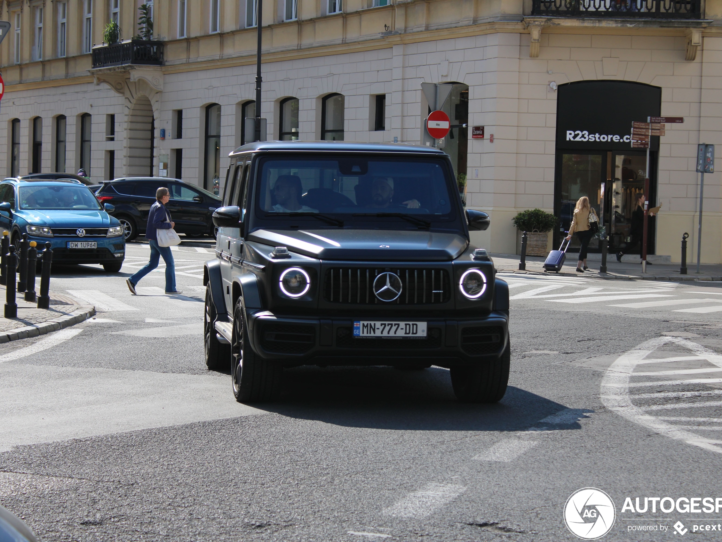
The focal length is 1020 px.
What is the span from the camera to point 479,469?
537 centimetres

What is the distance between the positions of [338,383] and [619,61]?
19.4 meters

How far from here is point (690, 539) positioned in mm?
4285

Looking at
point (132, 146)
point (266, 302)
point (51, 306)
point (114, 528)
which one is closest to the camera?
point (114, 528)

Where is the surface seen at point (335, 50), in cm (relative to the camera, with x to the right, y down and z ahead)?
(-76, -649, 3009)

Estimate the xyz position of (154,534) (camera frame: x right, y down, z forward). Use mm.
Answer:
(-853, 1090, 4209)

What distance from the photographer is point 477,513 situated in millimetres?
4572

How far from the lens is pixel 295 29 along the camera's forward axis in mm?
31636

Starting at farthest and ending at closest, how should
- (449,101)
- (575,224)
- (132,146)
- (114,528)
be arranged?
1. (132,146)
2. (449,101)
3. (575,224)
4. (114,528)

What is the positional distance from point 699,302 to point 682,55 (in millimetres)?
11376

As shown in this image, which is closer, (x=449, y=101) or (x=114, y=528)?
(x=114, y=528)

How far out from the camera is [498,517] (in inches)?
178

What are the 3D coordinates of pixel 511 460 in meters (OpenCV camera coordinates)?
(0.82, 1.03, 5.58)

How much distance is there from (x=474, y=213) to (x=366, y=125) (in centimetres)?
2149

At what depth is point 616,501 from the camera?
15.8 ft

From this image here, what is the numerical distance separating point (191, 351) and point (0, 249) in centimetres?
1048

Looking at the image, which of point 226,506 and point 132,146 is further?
point 132,146

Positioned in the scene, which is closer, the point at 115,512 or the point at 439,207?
the point at 115,512

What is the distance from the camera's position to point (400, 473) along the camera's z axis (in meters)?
5.25

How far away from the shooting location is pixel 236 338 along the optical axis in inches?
290

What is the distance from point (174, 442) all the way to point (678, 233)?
21538mm

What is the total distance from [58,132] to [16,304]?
34.5m

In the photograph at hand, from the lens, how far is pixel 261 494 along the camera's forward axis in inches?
190
